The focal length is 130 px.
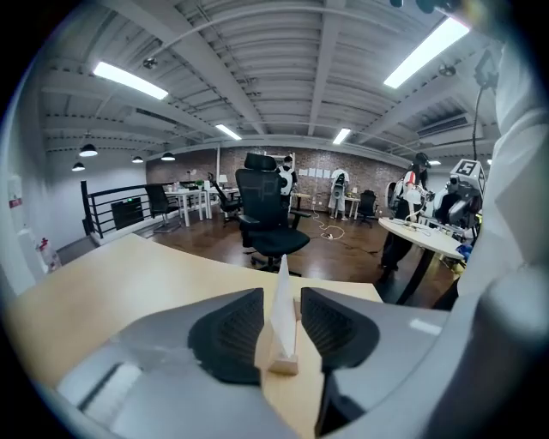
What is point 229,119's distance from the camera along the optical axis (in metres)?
2.899

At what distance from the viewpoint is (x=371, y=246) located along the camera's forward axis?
209.0 centimetres

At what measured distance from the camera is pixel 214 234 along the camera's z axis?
2195mm

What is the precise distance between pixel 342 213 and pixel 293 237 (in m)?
3.230

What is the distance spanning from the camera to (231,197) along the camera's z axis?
289.0cm

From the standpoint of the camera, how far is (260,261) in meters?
1.458

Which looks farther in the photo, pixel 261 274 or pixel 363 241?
pixel 363 241

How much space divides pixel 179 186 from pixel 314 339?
320.2 cm

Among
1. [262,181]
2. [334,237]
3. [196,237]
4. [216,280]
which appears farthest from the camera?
[334,237]

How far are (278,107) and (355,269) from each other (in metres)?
3.570

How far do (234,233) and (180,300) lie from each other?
2.169m

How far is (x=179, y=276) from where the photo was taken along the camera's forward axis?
0.874ft

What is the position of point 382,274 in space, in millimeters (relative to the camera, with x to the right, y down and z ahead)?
(1332, 666, 1330)

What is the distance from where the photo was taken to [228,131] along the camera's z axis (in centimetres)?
272.3

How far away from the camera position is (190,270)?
0.293 meters

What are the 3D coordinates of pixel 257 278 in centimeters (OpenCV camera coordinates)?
(-5.0, 13.7, 30.3)

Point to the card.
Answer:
(283, 299)

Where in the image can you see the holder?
[281,362]

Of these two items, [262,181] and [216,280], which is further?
[262,181]
